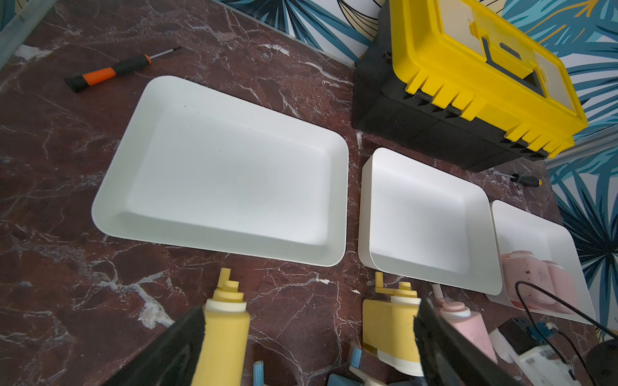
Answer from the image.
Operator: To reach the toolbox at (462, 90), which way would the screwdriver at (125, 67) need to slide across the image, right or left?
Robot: right
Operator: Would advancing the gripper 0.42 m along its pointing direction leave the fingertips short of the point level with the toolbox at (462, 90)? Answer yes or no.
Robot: no
